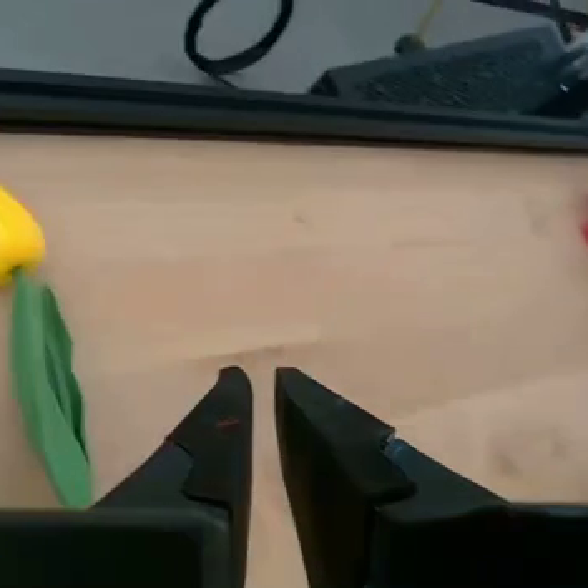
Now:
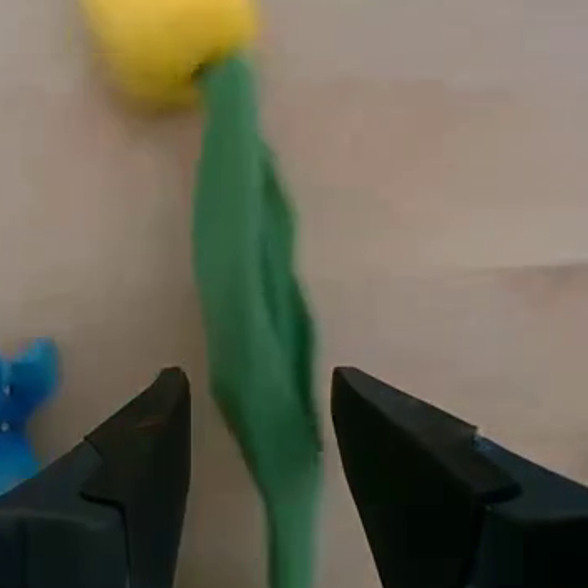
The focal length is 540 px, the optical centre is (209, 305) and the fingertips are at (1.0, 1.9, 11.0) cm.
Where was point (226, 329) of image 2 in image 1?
[32, 411]
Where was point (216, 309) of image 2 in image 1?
[25, 399]
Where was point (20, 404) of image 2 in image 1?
out of view
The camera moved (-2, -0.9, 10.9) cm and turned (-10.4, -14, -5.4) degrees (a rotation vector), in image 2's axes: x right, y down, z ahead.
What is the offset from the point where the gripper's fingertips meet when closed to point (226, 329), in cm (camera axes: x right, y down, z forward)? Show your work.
Match in image 1: (32, 411)
Lens distortion: small
With the camera's turn undone = (32, 411) rotated by (10.4, 14, 5.4) degrees = (168, 299)
Shift in x = 168 - 226 = -58 px
Pixels from centre = 168 - 209 = -41 px
Depth = (focal length * move right - pixels from centre * move ahead) / shift = (540 * (-2) - (-41) * 10.9) / (-58) = (-1080 - (-446.9)) / (-58) = -633.1 / (-58) = 10.9 cm
Right of the camera = (x - centre x) * depth / focal length = (226 - 209) * 10.9 / 540 = 0.3 cm
Down from the camera = (y - centre y) * depth / focal length = (329 - 305) * 10.9 / 540 = 0.5 cm
From the fingertips = (right, down, depth) - fingertips = (0.3, 0.5, 10.9) - (1.0, 1.9, 11.0) = (-0.7, -1.4, -0.1) cm
Would the fingertips close on that exact spot? maybe
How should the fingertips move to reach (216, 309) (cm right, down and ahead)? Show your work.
Match in image 1: (25, 399)
Lens distortion: small
With the camera's turn undone = (25, 399) rotated by (10.4, 14, 5.4) degrees = (162, 287)
Shift in x = 162 - 216 = -54 px
Pixels from centre = 162 - 209 = -47 px
Depth = (focal length * move right - pixels from centre * move ahead) / shift = (540 * (-2) - (-47) * 10.9) / (-54) = (-1080 - (-512.3)) / (-54) = -567.7 / (-54) = 10.5 cm
Right of the camera = (x - centre x) * depth / focal length = (216 - 209) * 10.5 / 540 = 0.1 cm
Down from the camera = (y - centre y) * depth / focal length = (309 - 305) * 10.5 / 540 = 0.1 cm
From the fingertips = (right, down, depth) - fingertips = (0.1, 0.1, 10.5) - (1.0, 1.9, 11.0) = (-0.9, -1.8, -0.5) cm
Would the fingertips close on that exact spot? no
